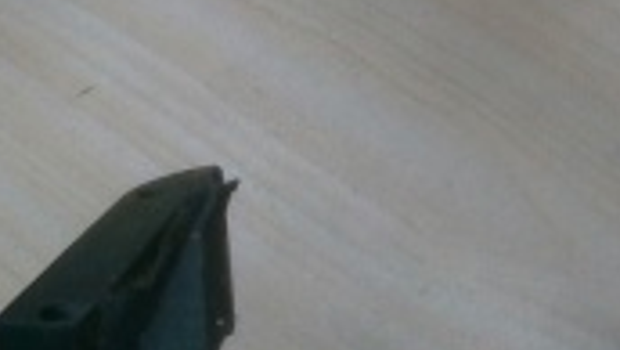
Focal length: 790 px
What is the true 3D distance from the spot at pixel (275, 124) to the table @ (603, 52)?
about 0.065 metres

What is the true 3D distance from the spot at pixel (603, 27) to the spot at pixel (506, 70)?
about 0.023 metres

What is the true 3D distance from the spot at pixel (84, 333) to the spot at pixel (27, 146)?
about 0.094 metres

